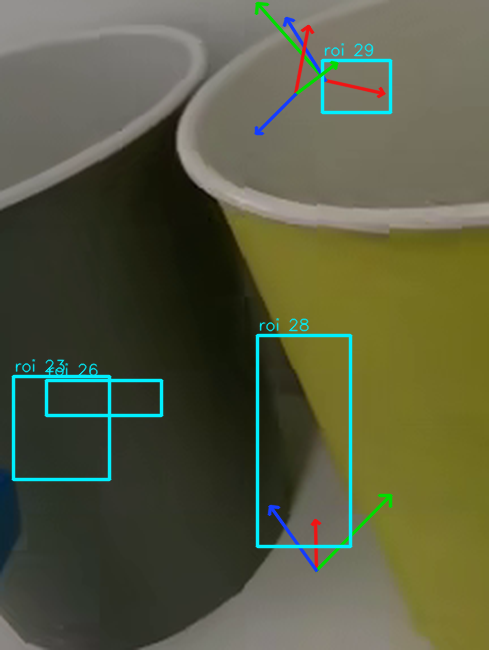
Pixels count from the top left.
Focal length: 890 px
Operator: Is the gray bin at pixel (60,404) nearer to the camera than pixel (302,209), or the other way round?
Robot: Pixel (302,209)
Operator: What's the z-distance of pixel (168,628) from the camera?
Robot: 41.7 cm
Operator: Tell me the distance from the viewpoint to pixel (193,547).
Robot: 40.0 cm
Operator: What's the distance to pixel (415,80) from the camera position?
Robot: 36.3 cm
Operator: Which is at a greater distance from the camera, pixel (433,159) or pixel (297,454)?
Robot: Pixel (297,454)
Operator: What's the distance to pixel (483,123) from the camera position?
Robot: 37.0 cm
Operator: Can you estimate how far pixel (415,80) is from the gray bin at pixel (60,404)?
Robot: 19.2 cm
